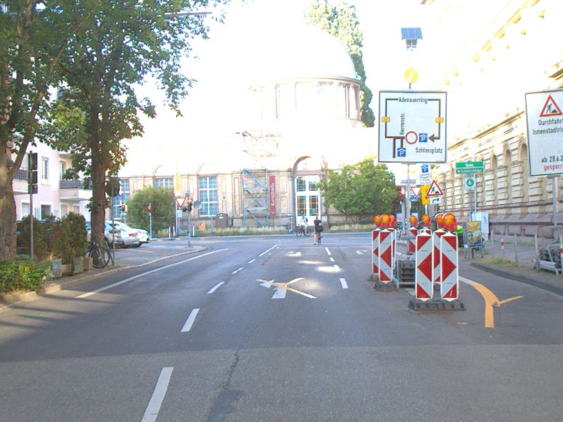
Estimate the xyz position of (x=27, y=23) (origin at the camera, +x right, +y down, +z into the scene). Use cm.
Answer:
(-631, -444, 2049)

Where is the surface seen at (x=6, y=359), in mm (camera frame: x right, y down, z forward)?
(-3300, 1697, 9832)

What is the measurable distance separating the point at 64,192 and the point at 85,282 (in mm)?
28811

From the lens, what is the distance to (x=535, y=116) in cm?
1979

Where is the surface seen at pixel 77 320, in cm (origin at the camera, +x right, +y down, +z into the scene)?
(-344, 176, 1383)

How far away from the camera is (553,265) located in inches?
758

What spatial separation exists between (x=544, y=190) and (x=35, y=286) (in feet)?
73.4

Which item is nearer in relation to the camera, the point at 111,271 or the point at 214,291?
the point at 214,291

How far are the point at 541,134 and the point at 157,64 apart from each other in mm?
14182

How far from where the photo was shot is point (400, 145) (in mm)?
18540

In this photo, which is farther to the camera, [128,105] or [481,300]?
[128,105]

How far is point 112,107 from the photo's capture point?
26191 mm

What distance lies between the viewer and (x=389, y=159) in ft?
60.8

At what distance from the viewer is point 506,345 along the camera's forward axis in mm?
9486

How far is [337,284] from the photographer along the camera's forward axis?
18365mm

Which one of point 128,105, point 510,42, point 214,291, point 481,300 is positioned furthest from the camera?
point 510,42

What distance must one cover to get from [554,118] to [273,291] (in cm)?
836

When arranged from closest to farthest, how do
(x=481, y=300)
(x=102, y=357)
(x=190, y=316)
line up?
(x=102, y=357), (x=190, y=316), (x=481, y=300)

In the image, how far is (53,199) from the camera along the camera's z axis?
163 ft

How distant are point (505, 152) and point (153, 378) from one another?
3422 centimetres

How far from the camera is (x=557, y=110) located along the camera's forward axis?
778 inches

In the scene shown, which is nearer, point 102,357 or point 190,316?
point 102,357

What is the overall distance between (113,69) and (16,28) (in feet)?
20.6
